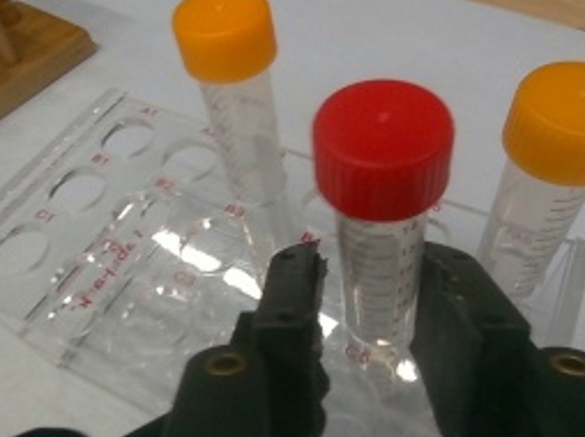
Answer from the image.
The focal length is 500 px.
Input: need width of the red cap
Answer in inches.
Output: 0.7 in.
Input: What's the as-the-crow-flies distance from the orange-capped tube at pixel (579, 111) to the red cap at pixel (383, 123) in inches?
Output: 1.4 in.
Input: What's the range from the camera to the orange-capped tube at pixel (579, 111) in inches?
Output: 3.1 in.
